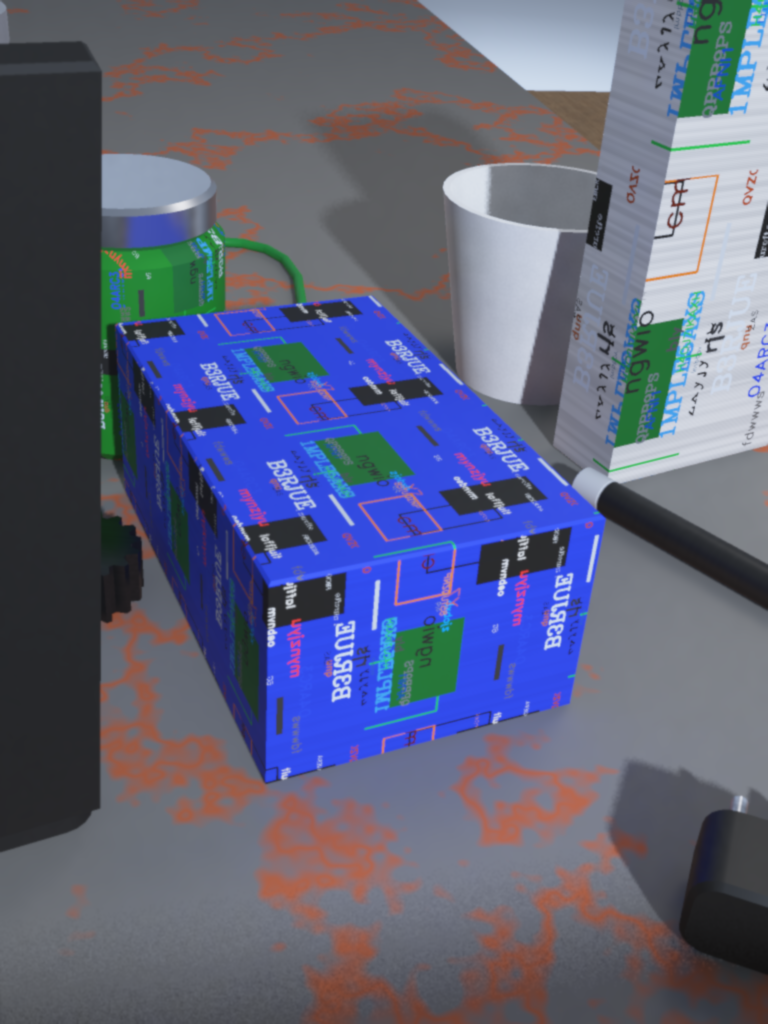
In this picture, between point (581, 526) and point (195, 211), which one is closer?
point (581, 526)

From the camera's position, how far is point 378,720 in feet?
1.063

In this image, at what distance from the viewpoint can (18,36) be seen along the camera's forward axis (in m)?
1.057

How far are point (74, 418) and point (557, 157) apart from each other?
703 millimetres

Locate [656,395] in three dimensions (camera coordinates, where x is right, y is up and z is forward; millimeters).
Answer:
(102, 44, 450)

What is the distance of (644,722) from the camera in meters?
0.351

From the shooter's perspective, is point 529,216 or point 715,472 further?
point 529,216

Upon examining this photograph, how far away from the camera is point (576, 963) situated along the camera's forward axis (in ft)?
0.915

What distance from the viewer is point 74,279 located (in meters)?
0.186

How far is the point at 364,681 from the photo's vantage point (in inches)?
12.36

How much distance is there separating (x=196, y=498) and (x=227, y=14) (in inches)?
39.44

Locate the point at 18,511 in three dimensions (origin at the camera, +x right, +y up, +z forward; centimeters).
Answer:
(-6.6, 0.0, 21.6)

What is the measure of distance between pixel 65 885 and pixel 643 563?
22.6 centimetres

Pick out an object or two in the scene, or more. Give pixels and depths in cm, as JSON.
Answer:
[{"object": "cup", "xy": [515, 274], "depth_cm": 47.9}]

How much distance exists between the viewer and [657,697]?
361 millimetres

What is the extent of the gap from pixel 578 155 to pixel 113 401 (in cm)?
52.5

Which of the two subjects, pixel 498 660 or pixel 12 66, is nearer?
pixel 12 66

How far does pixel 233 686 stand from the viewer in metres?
0.334
